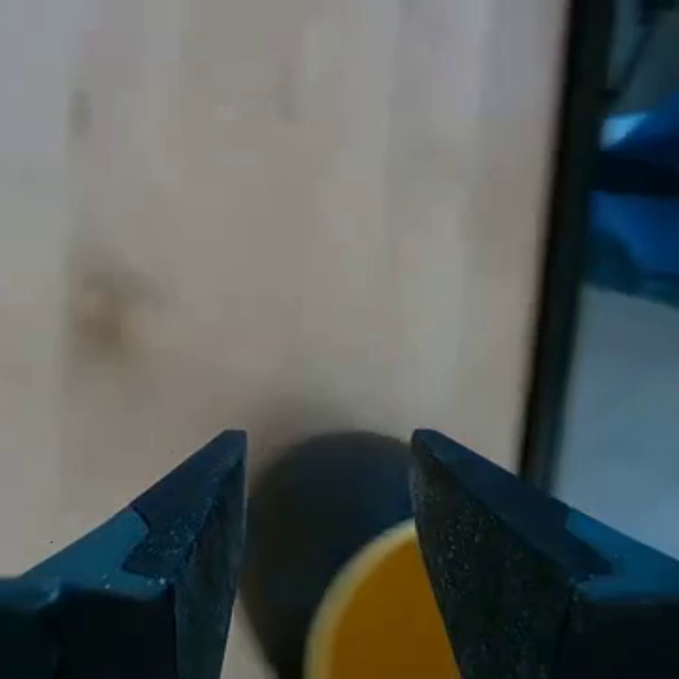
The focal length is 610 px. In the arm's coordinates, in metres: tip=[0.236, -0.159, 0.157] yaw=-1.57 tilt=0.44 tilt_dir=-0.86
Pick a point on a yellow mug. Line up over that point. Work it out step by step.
Yellow mug: pixel (387, 613)
Going straight down, the gripper lands at: (166, 365)
Error right in the image ≈ 0.053 m
Error up in the image ≈ -0.074 m
Image right, in the arm's axes = (cos(yaw), sin(yaw)) = (cos(-1.57), sin(-1.57)) = (0.001, -1.000)
Image up, in the arm's axes = (-sin(yaw), cos(yaw)) = (1.000, 0.001)
Move = error right * image right + error up * image up = 0.053 * (0.001, -1.000) + (-0.074) * (1.000, 0.001) = (-0.074, -0.053) m
Target = tip + move = (0.236, -0.159) + (-0.074, -0.053) = (0.162, -0.212) m
Distance to move = sqrt((-0.074)^2 + (-0.053)^2) = 0.091 m
Lined up before the move (within 0.02 m)? 0.091 >= 0.02, so no
